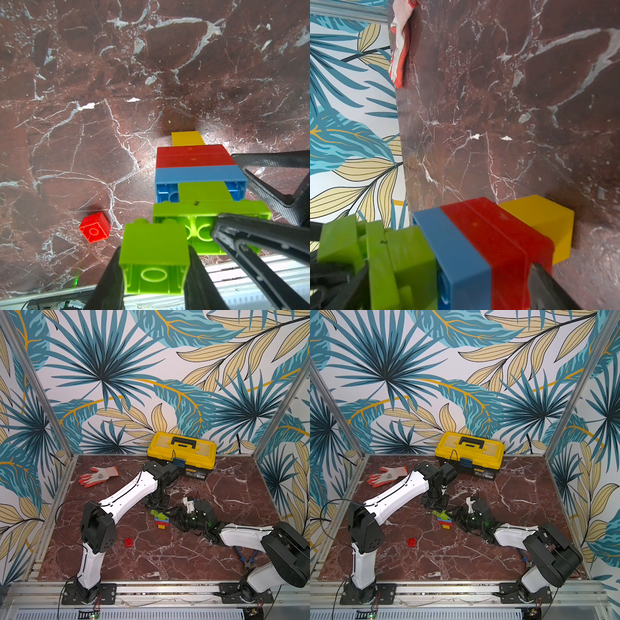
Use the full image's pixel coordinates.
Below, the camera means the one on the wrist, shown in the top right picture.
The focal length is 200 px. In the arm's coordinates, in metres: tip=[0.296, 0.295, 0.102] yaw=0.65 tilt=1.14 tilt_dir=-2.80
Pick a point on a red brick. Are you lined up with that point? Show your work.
Red brick: at (507, 261)
Going straight down, the gripper lands at: (452, 273)
Gap right in the image ~ 0.012 m
Gap up in the image ~ 0.007 m
Image right, in the arm's axes = (cos(yaw), sin(yaw)) = (cos(0.65), sin(0.65)) = (0.796, 0.605)
Image up, in the arm's axes = (-sin(yaw), cos(yaw)) = (-0.605, 0.796)
Move = gap right * image right + gap up * image up = 0.012 * (0.796, 0.605) + 0.007 * (-0.605, 0.796) = (0.005, 0.013) m
Target = tip + move = (0.296, 0.295) + (0.005, 0.013) = (0.301, 0.308) m
Distance to move = sqrt(0.005**2 + 0.013**2) = 0.014 m
Lined up (within 0.02 m)? 0.014 < 0.02, so yes
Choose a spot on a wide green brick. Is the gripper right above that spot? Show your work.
Wide green brick: at (383, 279)
Going straight down, the gripper lands at: (452, 273)
Gap right in the image ~ -0.002 m
Gap up in the image ~ 0.006 m, after correcting for the viewing angle (in raw pixels, the point is below the landing spot)
Image right, in the arm's axes = (cos(yaw), sin(yaw)) = (cos(0.65), sin(0.65)) = (0.796, 0.605)
Image up, in the arm's axes = (-sin(yaw), cos(yaw)) = (-0.605, 0.796)
Move = gap right * image right + gap up * image up = -0.002 * (0.796, 0.605) + 0.006 * (-0.605, 0.796) = (-0.005, 0.004) m
Target = tip + move = (0.296, 0.295) + (-0.005, 0.004) = (0.291, 0.299) m
Distance to move = sqrt((-0.005)**2 + 0.004**2) = 0.006 m
Lined up (within 0.02 m)? 0.006 < 0.02, so yes
